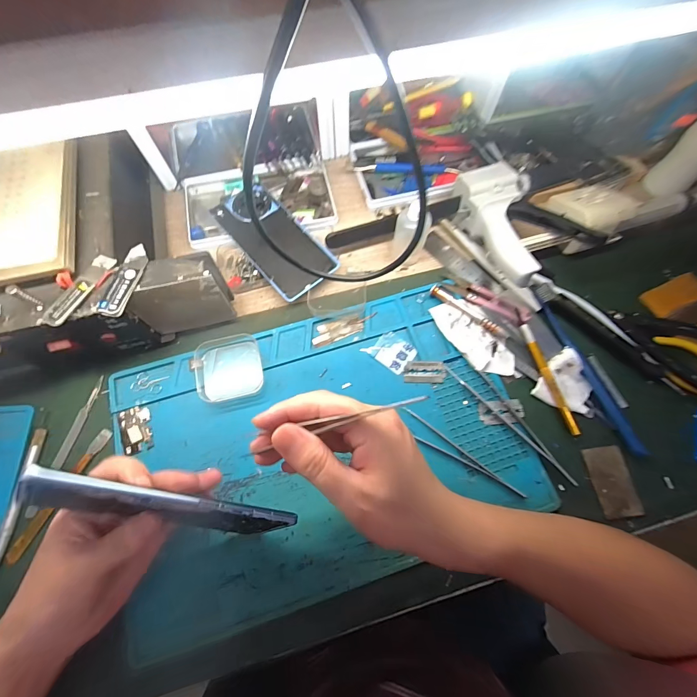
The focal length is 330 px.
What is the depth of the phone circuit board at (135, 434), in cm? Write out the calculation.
Opposite edges: (135, 406), (134, 455)
True span across the view ≈ 4.7 cm
Span in pixels = sqrt((135 - 134)^2 + (455 - 406)^2) = 49 px
Distance from the camera = focal length * true span / span in pixels = 330 * 4.7 / 49 = 31.7 cm
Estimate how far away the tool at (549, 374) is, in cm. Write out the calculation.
Opposite edges: (521, 324), (577, 437)
True span across the view ≈ 12.5 cm
Span in pixels = sqrt((577 - 521)^2 + (437 - 324)^2) = 126 px
Distance from the camera = focal length * true span / span in pixels = 330 * 12.5 / 126 = 32.7 cm
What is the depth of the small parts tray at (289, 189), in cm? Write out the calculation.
Opposite edges: (185, 216), (331, 192)
True span across the view ≈ 18.4 cm
Span in pixels = sqrt((331 - 185)^2 + (216 - 192)^2) = 148 px
Distance from the camera = focal length * true span / span in pixels = 330 * 18.4 / 148 = 41.0 cm
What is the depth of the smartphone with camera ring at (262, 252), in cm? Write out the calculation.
Opposite edges: (228, 197), (314, 288)
True span across the view ≈ 14.6 cm
Span in pixels = sqrt((314 - 228)^2 + (288 - 197)^2) = 125 px
Distance from the camera = focal length * true span / span in pixels = 330 * 14.6 / 125 = 38.5 cm
